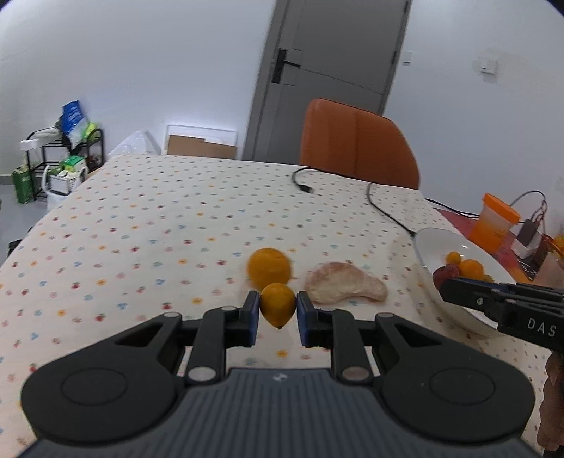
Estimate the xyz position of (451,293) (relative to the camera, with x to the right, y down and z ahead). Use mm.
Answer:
(133, 46, 171)

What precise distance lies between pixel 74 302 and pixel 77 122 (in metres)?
1.703

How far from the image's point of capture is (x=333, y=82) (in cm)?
146.6

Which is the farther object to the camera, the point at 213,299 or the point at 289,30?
the point at 289,30

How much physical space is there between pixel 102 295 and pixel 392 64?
1958 millimetres

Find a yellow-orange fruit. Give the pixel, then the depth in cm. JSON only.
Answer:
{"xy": [278, 304], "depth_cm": 13.3}

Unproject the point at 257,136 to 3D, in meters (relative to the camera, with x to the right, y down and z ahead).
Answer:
(-0.152, -0.635, 1.610)

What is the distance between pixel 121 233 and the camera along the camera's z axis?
24.6cm

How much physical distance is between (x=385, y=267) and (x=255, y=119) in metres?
1.495

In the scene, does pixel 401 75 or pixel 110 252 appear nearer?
pixel 110 252

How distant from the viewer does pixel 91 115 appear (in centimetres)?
130.6

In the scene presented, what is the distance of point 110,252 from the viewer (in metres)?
0.220

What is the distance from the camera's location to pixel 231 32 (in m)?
1.215

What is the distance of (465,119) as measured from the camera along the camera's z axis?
3.021 feet

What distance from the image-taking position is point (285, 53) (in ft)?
4.353

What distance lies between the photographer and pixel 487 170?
82.0 centimetres

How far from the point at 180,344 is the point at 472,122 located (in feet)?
4.345

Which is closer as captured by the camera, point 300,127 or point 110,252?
point 110,252
